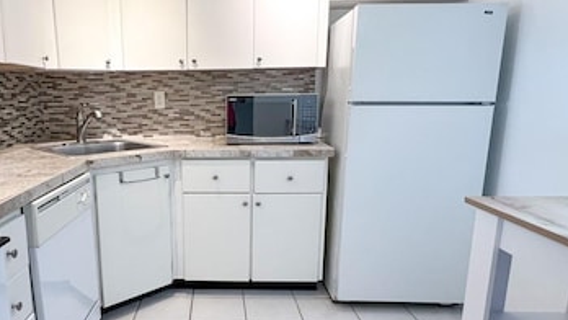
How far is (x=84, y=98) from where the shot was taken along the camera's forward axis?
8.20ft

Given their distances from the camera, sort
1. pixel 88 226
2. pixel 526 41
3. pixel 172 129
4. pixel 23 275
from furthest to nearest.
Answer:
pixel 172 129
pixel 526 41
pixel 88 226
pixel 23 275

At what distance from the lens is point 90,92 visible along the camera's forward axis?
250cm

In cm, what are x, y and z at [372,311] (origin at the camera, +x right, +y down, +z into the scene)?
(46, 84, 232)

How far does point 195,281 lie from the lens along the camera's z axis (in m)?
2.33

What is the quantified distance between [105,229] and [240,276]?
86 centimetres

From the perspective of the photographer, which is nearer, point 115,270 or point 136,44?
point 115,270

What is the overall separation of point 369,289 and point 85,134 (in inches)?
78.0

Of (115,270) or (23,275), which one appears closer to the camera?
(23,275)

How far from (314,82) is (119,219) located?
5.16 ft

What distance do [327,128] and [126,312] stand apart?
5.27 ft

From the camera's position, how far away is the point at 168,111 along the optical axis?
8.68 ft

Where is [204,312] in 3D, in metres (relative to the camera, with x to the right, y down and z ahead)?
(-0.45, 0.84, 2.12)

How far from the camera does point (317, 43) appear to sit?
248cm

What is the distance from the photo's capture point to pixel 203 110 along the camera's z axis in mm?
2691

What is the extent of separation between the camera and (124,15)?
2.26m

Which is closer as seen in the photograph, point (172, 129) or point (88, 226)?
point (88, 226)

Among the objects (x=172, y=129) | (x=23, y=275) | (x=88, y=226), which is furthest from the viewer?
(x=172, y=129)

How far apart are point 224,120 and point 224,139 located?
0.20 metres

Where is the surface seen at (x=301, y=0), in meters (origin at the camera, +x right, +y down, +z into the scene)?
(0.06, -0.93, 2.43)

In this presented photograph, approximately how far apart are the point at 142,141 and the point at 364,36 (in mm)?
1456

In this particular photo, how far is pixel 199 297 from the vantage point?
2.27 metres

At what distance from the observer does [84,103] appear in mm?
2504
